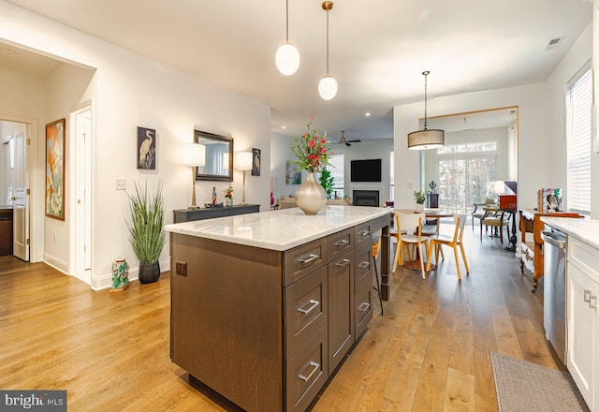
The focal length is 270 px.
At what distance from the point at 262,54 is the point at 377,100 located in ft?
8.62

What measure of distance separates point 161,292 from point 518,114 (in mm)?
5862

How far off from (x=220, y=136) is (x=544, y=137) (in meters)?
5.15

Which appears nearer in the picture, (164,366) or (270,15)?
(164,366)

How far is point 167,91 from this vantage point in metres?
3.65

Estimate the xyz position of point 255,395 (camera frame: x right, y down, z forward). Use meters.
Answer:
(-0.19, 0.85, 1.21)

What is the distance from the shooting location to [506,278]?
338cm

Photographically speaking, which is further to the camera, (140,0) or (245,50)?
(245,50)

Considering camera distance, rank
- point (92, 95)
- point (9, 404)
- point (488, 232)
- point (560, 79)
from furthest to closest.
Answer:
point (488, 232) → point (560, 79) → point (92, 95) → point (9, 404)

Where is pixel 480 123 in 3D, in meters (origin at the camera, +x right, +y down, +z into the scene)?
(4.85, -2.22, 7.26)

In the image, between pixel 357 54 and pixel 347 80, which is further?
pixel 347 80

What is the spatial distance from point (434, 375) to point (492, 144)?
28.4 ft

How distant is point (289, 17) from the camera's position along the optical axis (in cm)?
257

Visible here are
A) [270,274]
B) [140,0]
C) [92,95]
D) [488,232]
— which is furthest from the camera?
[488,232]

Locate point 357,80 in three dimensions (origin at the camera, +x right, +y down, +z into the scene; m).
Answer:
(0.89, -1.91, 4.11)

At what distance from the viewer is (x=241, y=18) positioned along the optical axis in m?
2.60

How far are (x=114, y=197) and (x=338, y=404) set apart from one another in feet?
10.2

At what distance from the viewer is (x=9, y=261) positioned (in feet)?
13.2

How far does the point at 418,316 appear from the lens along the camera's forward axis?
2.41 meters

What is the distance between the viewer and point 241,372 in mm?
1260

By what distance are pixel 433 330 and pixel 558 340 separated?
737 millimetres

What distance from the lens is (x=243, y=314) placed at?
1239 millimetres

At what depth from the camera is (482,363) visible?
1743mm
